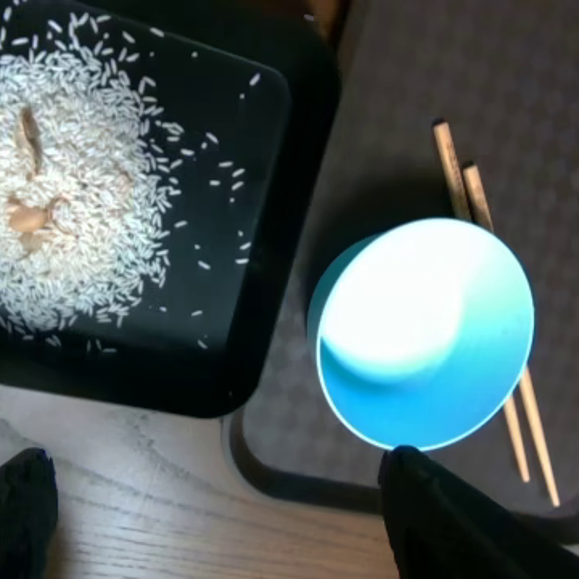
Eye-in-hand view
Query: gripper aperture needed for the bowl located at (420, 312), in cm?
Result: roughly 11.6 cm
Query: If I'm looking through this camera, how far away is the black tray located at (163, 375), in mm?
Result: roughly 283 mm
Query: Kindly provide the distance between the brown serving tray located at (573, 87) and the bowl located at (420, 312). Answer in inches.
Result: roughly 6.3 in
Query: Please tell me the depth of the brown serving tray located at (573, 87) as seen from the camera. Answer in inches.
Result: roughly 11.9 in
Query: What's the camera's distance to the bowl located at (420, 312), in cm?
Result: roughly 30.4 cm
